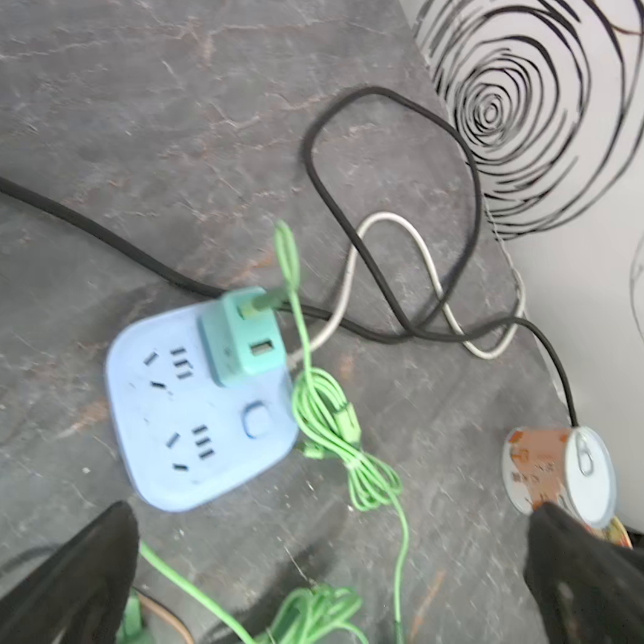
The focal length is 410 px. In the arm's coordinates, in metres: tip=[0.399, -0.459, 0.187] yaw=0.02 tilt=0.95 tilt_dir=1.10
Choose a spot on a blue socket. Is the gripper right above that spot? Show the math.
Blue socket: pixel (185, 445)
Going straight down, the gripper lands at: (181, 471)
Error right in the picture ≈ 0.000 m
Error up in the picture ≈ 0.012 m
Picture right, in the arm's axes = (cos(yaw), sin(yaw)) = (cos(0.02), sin(0.02)) = (1.000, 0.020)
Picture up, in the arm's axes = (-sin(yaw), cos(yaw)) = (-0.020, 1.000)
Move = error right * picture right + error up * picture up = 0.000 * (1.000, 0.020) + 0.012 * (-0.020, 1.000) = (0.000, 0.012) m
Goal = tip + move = (0.399, -0.459) + (0.000, 0.012) = (0.399, -0.447) m
Length of the move = sqrt(0.000^2 + 0.012^2) = 0.012 m
Lined up (within 0.02 m)? 0.012 < 0.02, so yes
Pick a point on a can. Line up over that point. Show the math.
Can: pixel (557, 478)
Going straight down, the gripper lands at: (181, 471)
Error right in the picture ≈ 0.298 m
Error up in the picture ≈ -0.017 m
Picture right, in the arm's axes = (cos(yaw), sin(yaw)) = (cos(0.02), sin(0.02)) = (1.000, 0.020)
Picture up, in the arm's axes = (-sin(yaw), cos(yaw)) = (-0.020, 1.000)
Move = error right * picture right + error up * picture up = 0.298 * (1.000, 0.020) + (-0.017) * (-0.020, 1.000) = (0.298, -0.011) m
Goal = tip + move = (0.399, -0.459) + (0.298, -0.011) = (0.697, -0.470) m
Length of the move = sqrt(0.298^2 + (-0.011)^2) = 0.298 m
Lined up before the move (within 0.02 m)? 0.298 >= 0.02, so no
